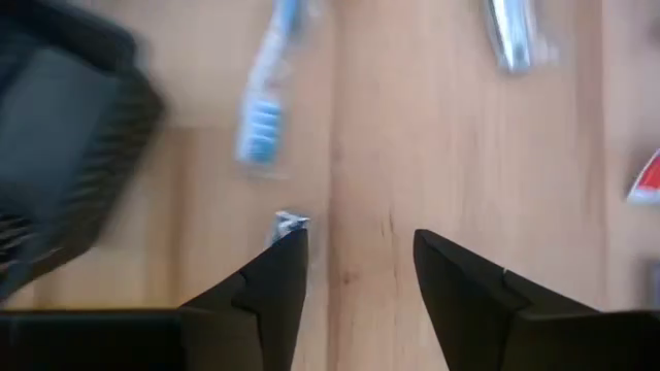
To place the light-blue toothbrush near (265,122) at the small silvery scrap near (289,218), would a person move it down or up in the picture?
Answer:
down
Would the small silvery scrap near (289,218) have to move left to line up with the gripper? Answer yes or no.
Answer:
no
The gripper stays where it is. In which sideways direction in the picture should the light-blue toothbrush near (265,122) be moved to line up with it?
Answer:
right
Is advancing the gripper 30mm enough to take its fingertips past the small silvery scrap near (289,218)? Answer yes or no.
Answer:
no
